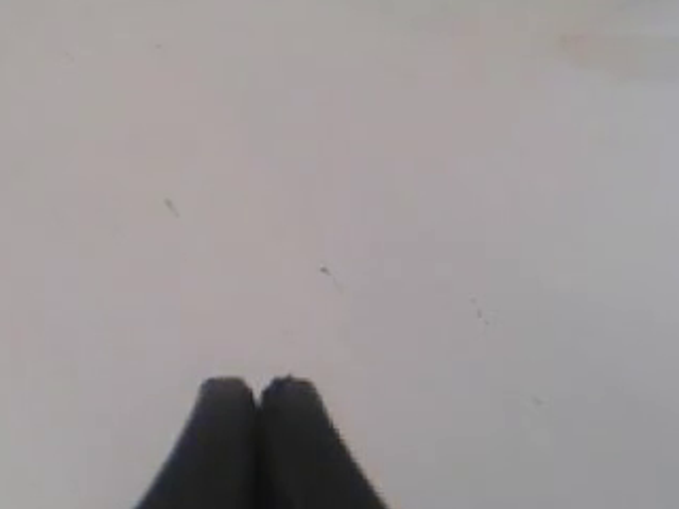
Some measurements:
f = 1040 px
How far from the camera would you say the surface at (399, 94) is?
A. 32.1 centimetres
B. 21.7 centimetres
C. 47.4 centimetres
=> A
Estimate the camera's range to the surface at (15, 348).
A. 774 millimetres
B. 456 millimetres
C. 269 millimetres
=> C
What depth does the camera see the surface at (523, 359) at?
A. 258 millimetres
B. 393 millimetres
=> A
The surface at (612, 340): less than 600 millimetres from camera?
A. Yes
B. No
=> A
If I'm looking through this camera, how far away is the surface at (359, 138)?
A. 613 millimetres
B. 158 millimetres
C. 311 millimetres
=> C
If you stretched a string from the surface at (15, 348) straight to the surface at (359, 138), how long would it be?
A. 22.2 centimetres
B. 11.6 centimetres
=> B
